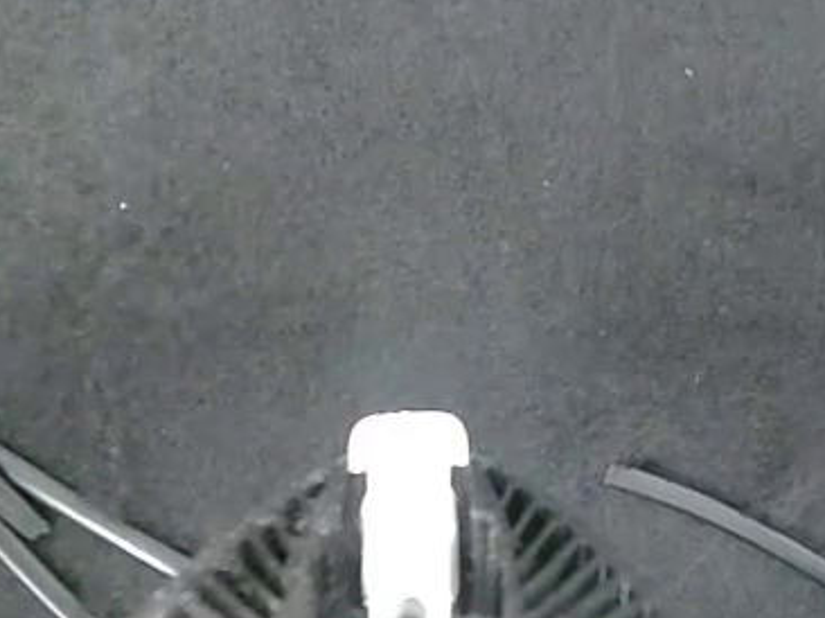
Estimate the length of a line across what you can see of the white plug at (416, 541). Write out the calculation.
Real span: about 1.1 cm
Opposite edges: (361, 541), (458, 541)
Span in pixels = 458 - 361 = 97 px
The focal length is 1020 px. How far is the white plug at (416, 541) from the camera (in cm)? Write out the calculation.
Depth = focal length * real span / span in pixels = 1020 * 1.1 / 97 = 11.6 cm
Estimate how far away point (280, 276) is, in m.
0.187
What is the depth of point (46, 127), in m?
0.183
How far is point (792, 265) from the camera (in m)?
0.195
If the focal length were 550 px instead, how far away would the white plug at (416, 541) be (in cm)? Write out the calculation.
Depth = focal length * real span / span in pixels = 550 * 1.1 / 97 = 6.2 cm
